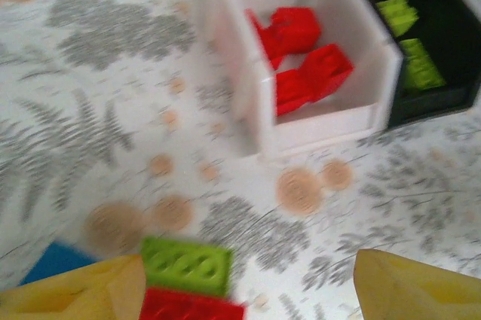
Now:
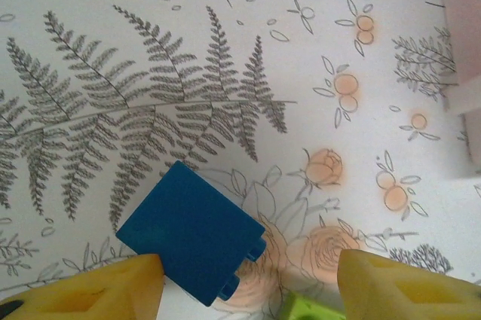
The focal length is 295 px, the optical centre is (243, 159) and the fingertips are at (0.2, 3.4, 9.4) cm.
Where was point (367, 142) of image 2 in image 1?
[186, 146]
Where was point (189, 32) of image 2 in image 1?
[65, 104]
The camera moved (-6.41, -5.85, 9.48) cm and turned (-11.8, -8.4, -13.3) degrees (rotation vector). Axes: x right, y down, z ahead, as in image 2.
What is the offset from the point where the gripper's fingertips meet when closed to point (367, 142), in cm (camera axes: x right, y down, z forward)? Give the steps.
In image 1: (186, 146)
Lens distortion: small
Corrected for the turn = (186, 146) rotated by (11.8, 8.4, 13.3) degrees = (240, 77)
Shift in x = 240 − 367 = -127 px
Pixels from centre = 240 − 243 = -3 px
Depth = (focal length × move right − pixels from centre × move ahead) ÷ shift = (295 × (-6.41) − (-3) × 9.48) ÷ (-127) = (-1890.95 − (-28.44)) ÷ (-127) = -1862.51 ÷ (-127) = 14.7 cm
Right of the camera = (x − centre x) × depth ÷ focal length = (367 − 243) × 14.7 ÷ 295 = 6.2 cm
Down from the camera = (y − centre y) × depth ÷ focal length = (142 − 159) × 14.7 ÷ 295 = -0.8 cm
Offset = (right, down, depth) − fingertips = (6.2, -0.8, 14.7) − (0.2, 3.4, 9.4) = (6.0, -4.2, 5.3) cm
Is that point where the fingertips would close? no
